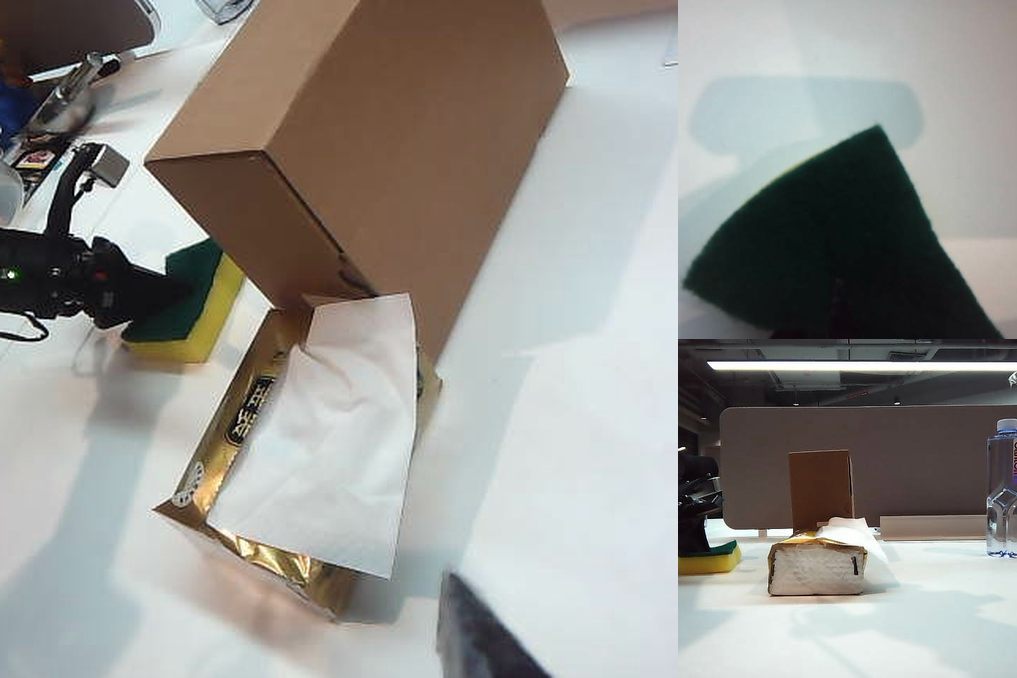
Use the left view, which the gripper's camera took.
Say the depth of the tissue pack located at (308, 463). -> 33.7 cm or so.
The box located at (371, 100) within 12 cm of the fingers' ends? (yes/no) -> no
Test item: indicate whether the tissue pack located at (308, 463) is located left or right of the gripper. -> Easy: right.
